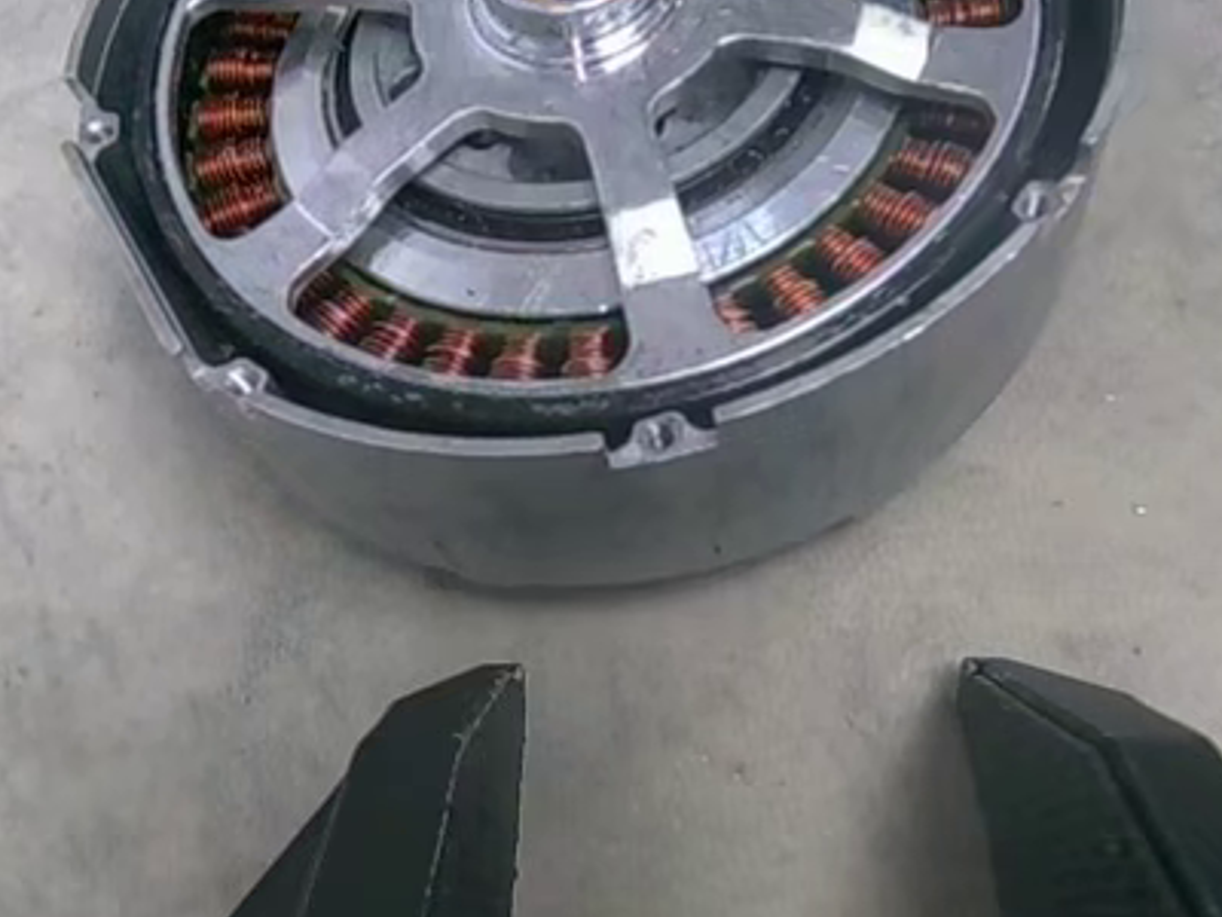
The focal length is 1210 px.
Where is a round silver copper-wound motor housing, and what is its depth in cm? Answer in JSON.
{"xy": [597, 209], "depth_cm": 9.8}
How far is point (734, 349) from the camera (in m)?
0.089
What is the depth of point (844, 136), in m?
0.099
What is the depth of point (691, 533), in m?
0.098
